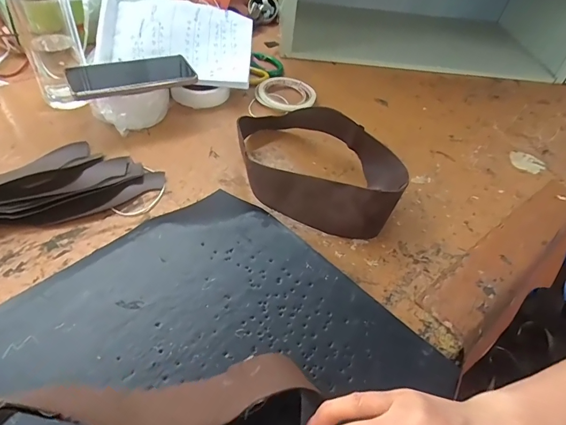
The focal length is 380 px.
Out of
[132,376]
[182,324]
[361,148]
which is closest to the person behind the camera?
[132,376]

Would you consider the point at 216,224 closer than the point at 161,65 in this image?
Yes

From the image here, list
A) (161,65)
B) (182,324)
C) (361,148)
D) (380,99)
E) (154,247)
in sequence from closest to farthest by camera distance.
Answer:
(182,324) → (154,247) → (361,148) → (161,65) → (380,99)

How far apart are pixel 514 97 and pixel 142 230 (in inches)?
28.28

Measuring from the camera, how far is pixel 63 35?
51.6 centimetres

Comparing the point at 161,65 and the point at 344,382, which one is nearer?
the point at 344,382

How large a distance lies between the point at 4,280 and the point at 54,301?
74mm

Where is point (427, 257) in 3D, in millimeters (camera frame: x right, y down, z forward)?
(164, 51, 432)

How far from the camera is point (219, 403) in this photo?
246 mm

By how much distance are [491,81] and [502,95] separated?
0.193 ft

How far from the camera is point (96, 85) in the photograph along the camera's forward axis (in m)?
0.563

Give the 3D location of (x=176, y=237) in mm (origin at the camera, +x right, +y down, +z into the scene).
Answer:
(-109, 26, 389)

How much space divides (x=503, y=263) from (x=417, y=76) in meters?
0.454

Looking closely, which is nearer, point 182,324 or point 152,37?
point 182,324

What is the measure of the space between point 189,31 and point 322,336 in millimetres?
507

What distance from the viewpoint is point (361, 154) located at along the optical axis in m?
0.513

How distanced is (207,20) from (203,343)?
1.646 feet

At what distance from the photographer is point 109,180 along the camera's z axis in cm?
45.6

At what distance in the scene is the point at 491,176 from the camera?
1.787ft

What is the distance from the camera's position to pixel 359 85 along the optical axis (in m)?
0.671

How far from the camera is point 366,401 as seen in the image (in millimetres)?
245

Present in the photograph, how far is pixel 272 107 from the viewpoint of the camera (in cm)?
59.0

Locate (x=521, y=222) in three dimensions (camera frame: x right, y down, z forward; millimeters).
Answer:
(304, 13, 484)
